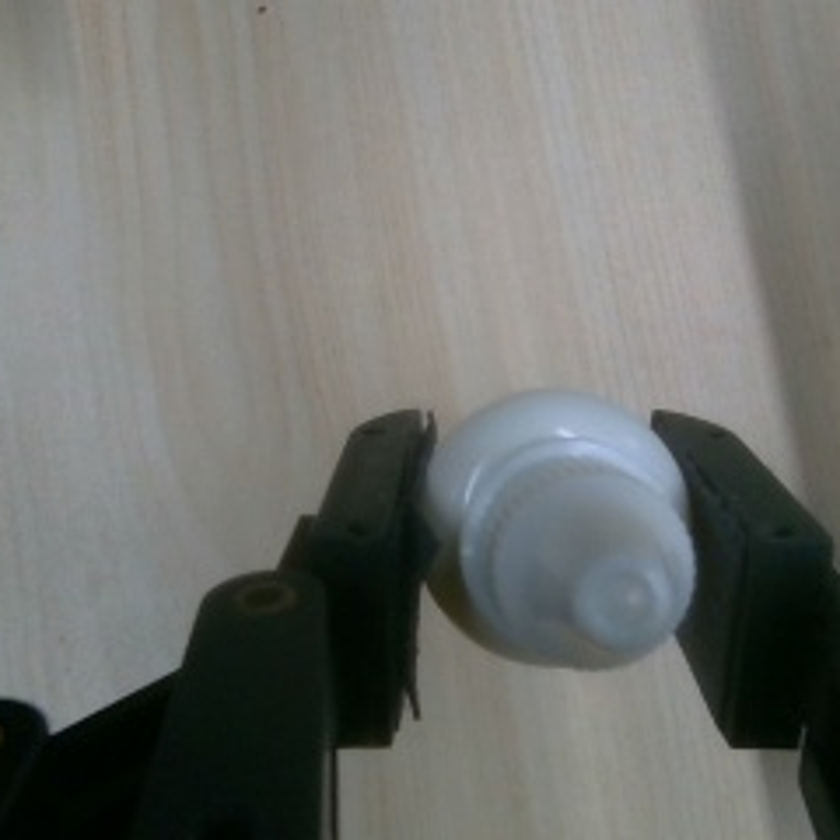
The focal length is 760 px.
the small bottle physical width	1.0 inches.
